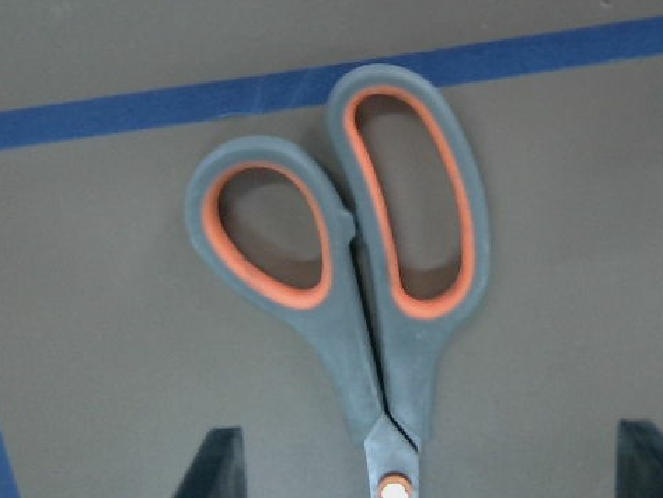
what sideways move puts the gripper in line with the handle @ 414,327? [inches]
Left by 0.1 in.
Find how much the handle @ 414,327 is above or below the end effector axis, per the wrist camera.
A. up by 0.9 in
B. down by 0.9 in
A. up by 0.9 in
In gripper-forward terms, how far away is the handle @ 414,327 from the tips? [inches]
0.8 in.
